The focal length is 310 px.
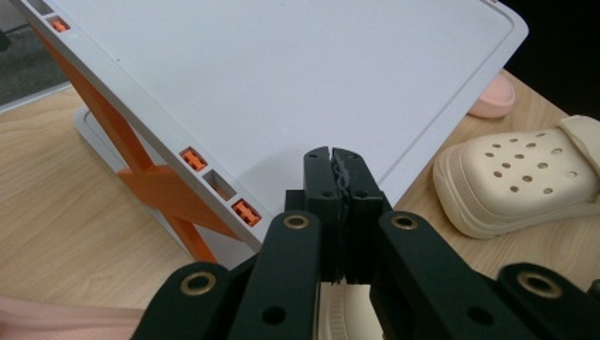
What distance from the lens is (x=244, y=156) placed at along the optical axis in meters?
0.114

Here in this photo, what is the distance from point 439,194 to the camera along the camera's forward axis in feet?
1.047

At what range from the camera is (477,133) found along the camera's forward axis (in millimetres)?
403

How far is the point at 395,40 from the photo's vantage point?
0.564 feet

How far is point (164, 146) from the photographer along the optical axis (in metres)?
0.106

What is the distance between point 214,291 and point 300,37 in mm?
135

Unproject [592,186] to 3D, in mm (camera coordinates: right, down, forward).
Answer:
(276, 15, 288)

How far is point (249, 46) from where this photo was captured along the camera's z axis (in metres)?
0.144

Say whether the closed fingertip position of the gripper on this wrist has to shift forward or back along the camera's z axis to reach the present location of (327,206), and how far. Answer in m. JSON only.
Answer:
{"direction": "back", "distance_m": 0.035}

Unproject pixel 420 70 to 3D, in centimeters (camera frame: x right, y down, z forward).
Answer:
(6.4, -5.3, 16.3)

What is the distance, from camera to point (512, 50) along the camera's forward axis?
19.2cm

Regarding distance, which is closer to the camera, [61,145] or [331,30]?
[331,30]

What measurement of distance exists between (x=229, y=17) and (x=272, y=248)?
13.0cm

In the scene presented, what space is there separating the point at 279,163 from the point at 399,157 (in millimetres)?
51

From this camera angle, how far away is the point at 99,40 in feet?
0.415

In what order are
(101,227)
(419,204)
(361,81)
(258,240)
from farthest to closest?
(419,204), (101,227), (361,81), (258,240)

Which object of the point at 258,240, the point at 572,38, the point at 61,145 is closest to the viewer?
the point at 258,240

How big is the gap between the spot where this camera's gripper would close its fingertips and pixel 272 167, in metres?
0.020

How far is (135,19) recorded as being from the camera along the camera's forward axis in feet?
0.449

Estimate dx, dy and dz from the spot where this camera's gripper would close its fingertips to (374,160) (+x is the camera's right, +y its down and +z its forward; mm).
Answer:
(20, -6, 14)

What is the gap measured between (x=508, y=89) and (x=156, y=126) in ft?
1.521

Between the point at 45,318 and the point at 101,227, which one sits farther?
the point at 101,227

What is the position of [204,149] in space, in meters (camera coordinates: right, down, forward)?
(-0.035, -0.008, 0.112)

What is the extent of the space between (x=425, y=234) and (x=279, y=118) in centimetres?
7.8

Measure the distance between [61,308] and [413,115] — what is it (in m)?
0.264

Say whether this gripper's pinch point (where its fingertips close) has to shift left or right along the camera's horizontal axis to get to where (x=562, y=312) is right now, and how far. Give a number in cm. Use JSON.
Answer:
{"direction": "right", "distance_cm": 3.3}

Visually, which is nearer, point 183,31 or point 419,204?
point 183,31
